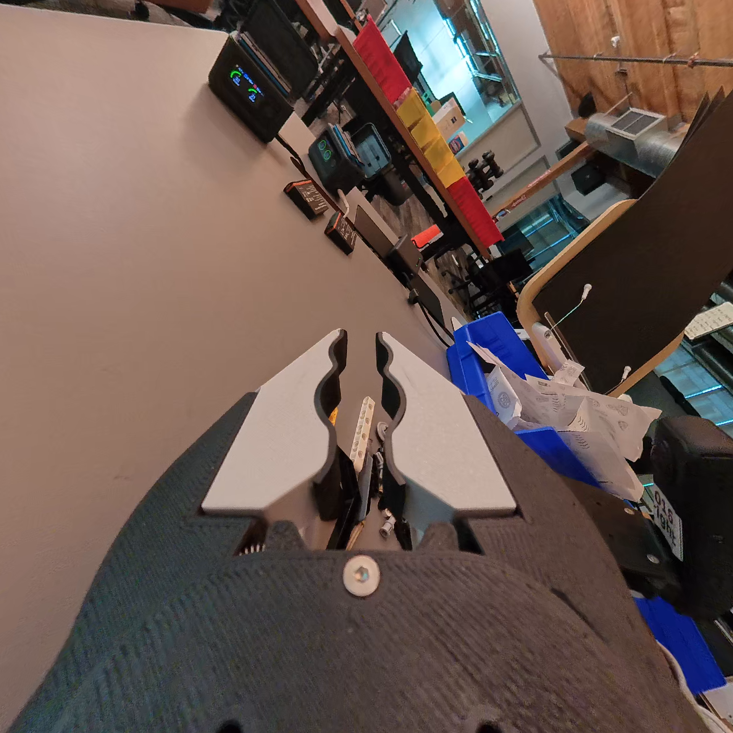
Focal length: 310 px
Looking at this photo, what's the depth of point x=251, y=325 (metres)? approx. 0.208 m
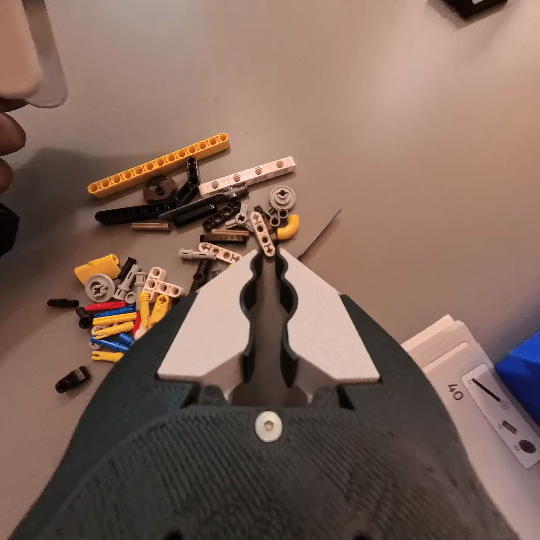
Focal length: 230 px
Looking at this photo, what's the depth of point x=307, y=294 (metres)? approx. 0.094 m
